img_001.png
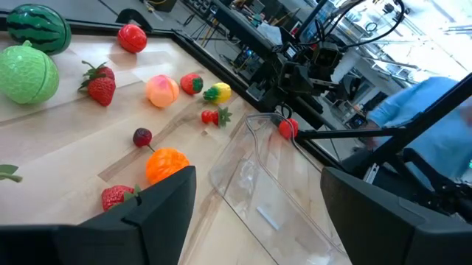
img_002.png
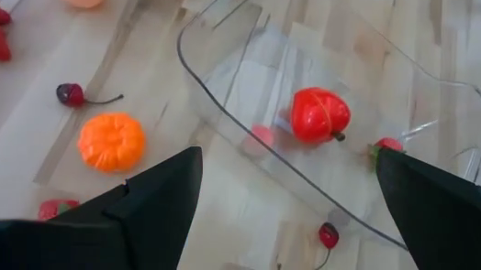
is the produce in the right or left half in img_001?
Left.
